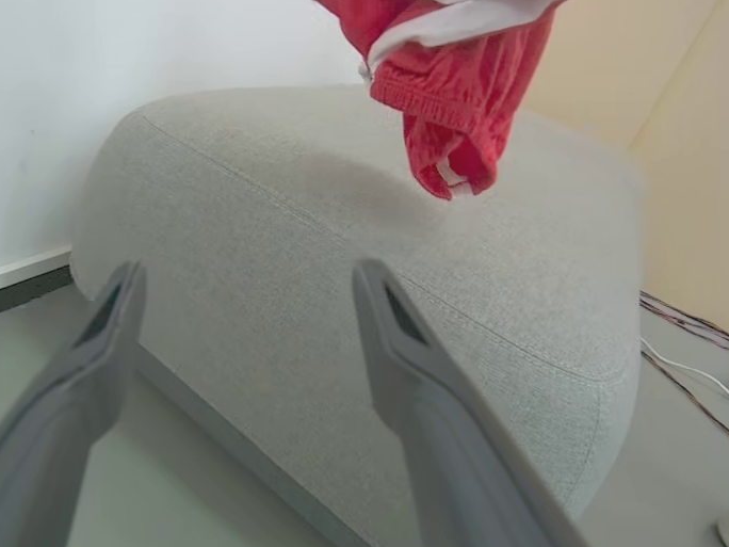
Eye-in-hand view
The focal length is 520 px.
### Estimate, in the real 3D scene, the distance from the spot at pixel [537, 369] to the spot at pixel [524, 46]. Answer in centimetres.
22.7 cm.

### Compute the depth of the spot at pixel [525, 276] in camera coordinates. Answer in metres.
0.468 m.

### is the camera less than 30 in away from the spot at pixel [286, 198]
Yes.

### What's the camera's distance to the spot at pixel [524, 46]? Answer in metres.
0.373 m.

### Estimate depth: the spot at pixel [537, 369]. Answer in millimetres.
415 mm.

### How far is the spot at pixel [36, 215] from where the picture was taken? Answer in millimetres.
572 mm.

